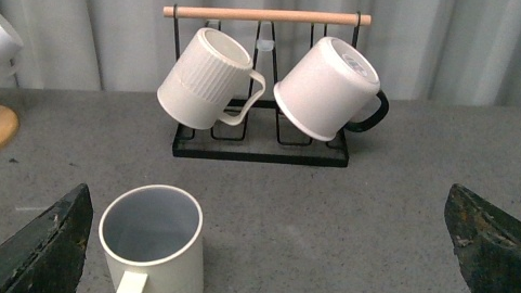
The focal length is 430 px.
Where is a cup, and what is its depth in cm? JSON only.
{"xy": [151, 228], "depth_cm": 40.1}
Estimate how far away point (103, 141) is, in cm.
59.1
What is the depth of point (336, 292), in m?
0.392
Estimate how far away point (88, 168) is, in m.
0.541
